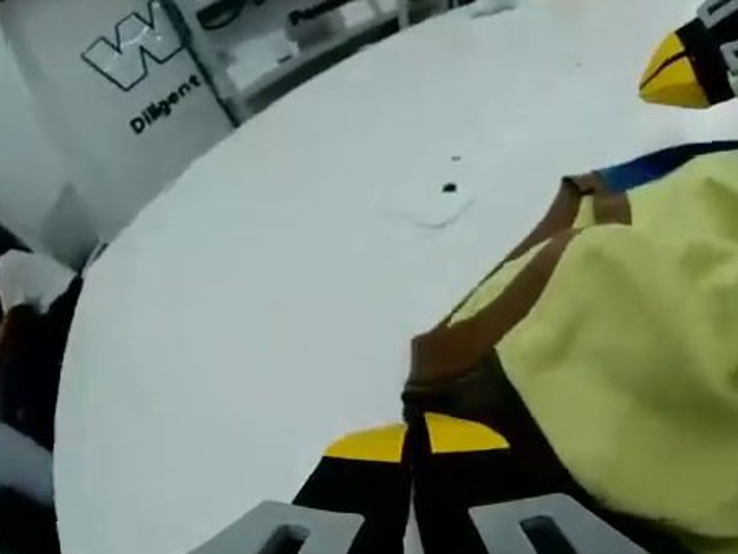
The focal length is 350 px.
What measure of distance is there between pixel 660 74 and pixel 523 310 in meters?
0.171

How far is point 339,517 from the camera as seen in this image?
0.197 feet

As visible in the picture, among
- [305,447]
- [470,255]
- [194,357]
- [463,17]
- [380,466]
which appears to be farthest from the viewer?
[463,17]

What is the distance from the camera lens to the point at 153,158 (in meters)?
1.814

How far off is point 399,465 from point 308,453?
0.254 ft

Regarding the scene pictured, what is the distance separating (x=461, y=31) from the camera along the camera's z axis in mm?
514

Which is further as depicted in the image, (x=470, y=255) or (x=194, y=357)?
(x=194, y=357)

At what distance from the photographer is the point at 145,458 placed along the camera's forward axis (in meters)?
0.178

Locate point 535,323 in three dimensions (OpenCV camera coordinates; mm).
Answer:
(52, 15, 100)

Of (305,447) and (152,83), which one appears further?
(152,83)

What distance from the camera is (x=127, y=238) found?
1.740 feet

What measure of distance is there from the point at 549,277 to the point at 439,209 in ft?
0.388

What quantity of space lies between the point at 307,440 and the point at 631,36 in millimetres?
573

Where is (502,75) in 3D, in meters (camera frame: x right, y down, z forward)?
(0.142, -0.221, 0.312)

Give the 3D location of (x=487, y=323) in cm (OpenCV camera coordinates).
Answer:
(4.1, 1.6, 11.5)

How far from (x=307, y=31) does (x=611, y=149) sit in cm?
248.1

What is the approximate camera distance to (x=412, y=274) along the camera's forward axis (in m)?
0.186

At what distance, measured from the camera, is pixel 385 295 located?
0.185 meters

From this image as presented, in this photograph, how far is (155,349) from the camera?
25.1cm

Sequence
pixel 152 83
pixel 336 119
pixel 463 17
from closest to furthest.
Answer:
1. pixel 336 119
2. pixel 463 17
3. pixel 152 83

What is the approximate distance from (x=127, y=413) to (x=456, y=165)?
325 mm

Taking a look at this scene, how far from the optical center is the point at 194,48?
1.613m

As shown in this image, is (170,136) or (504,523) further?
(170,136)
